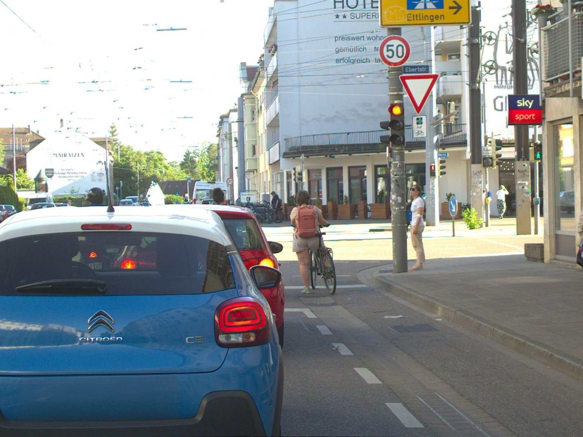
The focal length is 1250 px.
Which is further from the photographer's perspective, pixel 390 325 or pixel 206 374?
pixel 390 325

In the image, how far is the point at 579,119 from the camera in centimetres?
2206

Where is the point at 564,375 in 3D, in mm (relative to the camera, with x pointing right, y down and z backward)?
(2311, 1324, -10601)

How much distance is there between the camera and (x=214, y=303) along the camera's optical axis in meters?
5.74

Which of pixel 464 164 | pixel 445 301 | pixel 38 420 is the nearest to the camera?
pixel 38 420

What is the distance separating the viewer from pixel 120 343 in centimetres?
558

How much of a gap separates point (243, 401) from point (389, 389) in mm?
4730

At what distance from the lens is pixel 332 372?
1108 centimetres

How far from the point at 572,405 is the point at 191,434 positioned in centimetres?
436

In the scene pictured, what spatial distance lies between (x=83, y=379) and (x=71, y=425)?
0.20 m

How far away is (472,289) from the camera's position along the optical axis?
717 inches

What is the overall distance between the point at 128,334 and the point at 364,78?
69.3m

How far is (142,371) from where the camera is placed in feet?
18.3

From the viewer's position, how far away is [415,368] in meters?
11.5

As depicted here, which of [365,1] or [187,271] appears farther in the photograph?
[365,1]

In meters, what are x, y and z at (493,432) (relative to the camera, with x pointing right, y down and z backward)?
(1.35, 1.42, -8.34)

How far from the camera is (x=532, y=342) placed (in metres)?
11.9

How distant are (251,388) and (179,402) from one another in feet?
1.12

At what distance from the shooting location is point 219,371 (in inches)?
220

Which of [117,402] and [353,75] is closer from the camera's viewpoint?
[117,402]

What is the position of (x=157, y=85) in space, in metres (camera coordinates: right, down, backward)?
(-4.92, -4.85, -45.79)

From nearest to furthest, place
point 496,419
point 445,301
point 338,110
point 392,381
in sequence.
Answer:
point 496,419 < point 392,381 < point 445,301 < point 338,110

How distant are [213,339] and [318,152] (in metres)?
64.9
